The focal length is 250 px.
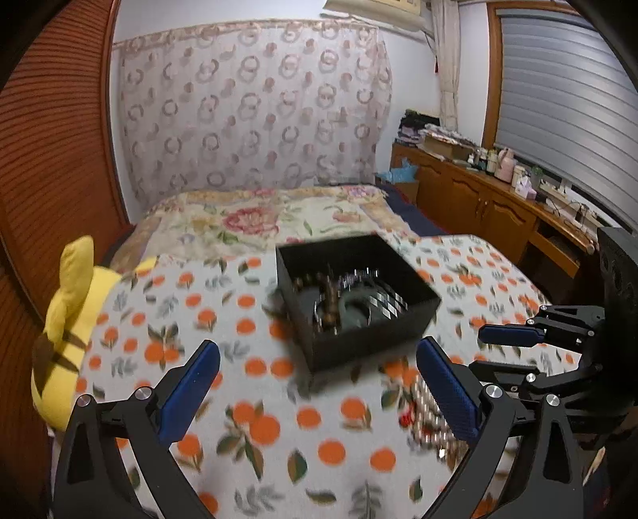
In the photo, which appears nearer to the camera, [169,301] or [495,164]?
[169,301]

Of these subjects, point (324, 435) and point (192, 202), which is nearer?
point (324, 435)

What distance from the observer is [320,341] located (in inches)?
6.82

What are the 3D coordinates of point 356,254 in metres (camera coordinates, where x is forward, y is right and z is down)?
(0.296, 0.045, -0.021)

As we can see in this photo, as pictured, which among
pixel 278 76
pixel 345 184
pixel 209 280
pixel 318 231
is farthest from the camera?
pixel 345 184

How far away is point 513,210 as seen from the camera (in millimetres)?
1040

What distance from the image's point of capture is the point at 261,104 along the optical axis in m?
1.56

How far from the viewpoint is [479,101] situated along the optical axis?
1.32 meters

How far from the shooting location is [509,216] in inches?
42.17

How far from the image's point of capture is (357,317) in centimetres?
25.0

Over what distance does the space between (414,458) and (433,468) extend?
0.068 feet

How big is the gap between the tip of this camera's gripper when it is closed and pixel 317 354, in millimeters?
60

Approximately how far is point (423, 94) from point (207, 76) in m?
1.91

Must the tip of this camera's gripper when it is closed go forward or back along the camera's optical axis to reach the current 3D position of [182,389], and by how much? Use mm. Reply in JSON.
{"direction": "back", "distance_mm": 59}

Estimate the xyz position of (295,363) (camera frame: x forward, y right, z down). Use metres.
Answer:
(0.212, -0.022, 0.083)

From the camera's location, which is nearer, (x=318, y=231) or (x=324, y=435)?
(x=324, y=435)

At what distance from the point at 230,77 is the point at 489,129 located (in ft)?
6.78

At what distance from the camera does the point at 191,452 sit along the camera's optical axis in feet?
0.43

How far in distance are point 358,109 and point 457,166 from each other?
3.168 feet

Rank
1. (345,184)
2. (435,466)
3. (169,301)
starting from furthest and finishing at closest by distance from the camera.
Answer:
(345,184)
(169,301)
(435,466)

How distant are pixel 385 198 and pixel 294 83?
4.052 feet

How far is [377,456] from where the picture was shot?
0.14m

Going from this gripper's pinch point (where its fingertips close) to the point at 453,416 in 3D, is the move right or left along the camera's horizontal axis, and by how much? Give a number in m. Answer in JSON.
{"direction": "right", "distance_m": 0.050}

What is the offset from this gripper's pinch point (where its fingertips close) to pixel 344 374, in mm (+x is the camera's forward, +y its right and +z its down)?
(75, 23, 57)

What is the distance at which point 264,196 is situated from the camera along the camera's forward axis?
4.189 ft

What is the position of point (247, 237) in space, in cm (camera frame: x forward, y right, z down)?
(92.1, -28.0, -13.4)

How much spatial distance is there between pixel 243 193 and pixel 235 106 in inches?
34.94
